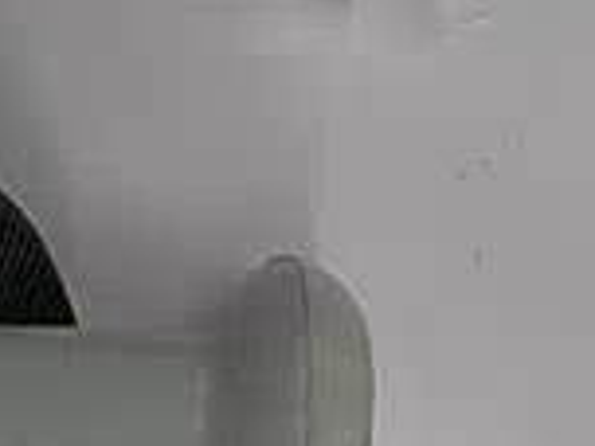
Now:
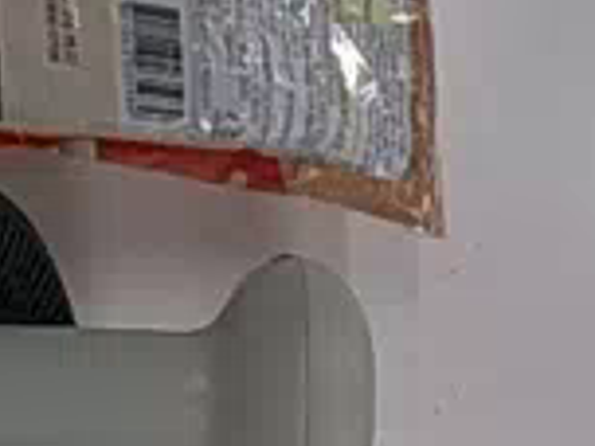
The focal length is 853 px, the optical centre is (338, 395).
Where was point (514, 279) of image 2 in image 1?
[554, 37]
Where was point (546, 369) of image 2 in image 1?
[590, 151]
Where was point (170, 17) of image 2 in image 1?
out of view
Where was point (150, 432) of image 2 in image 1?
moved
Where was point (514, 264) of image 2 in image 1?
[554, 18]
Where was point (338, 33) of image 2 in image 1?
out of view
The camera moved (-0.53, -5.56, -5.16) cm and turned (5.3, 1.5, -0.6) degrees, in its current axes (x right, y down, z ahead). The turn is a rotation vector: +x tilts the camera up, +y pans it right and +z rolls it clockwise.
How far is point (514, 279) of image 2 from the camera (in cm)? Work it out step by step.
Same point in image 1: (554, 37)
Lens distortion: small
Without the rotation = (554, 37) rotated by (-5.3, -1.5, 0.6) degrees = (527, 130)
Disparity in y = 130 - 279 = -149 px
Pixels from centre = 130 - 395 = -265 px
Depth = (focal length * move down - pixels from centre * move ahead) / disparity = (853 * (-5.56) - (-265) * (-5.16)) / (-149) = (-4742.68 - 1367.4) / (-149) = -6110.08 / (-149) = 41.0 cm
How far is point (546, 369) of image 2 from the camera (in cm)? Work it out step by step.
Same point in image 1: (590, 151)
Lens distortion: small
Without the rotation = (590, 151) rotated by (-5.3, -1.5, 0.6) degrees = (563, 238)
Disparity in y = 238 - 369 = -131 px
Pixels from centre = 238 - 395 = -157 px
Depth = (focal length * move down - pixels from centre * move ahead) / disparity = (853 * (-5.56) - (-157) * (-5.16)) / (-131) = (-4742.68 - 810.12) / (-131) = -5552.8 / (-131) = 42.4 cm
